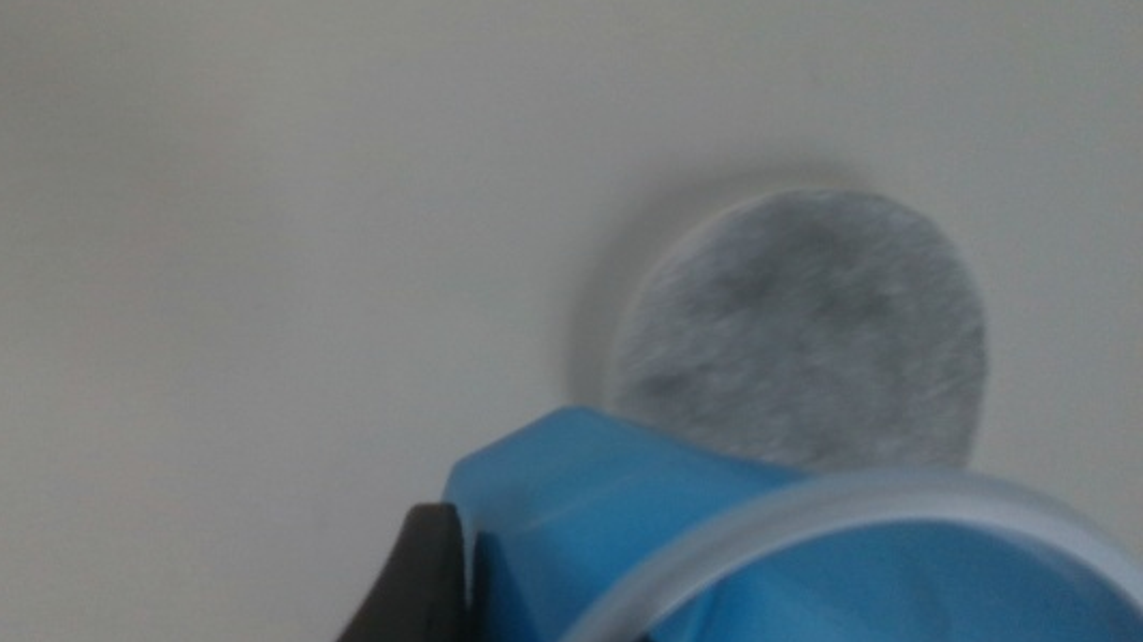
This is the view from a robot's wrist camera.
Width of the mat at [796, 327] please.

8.3cm

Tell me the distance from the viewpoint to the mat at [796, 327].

That's 21.1cm.

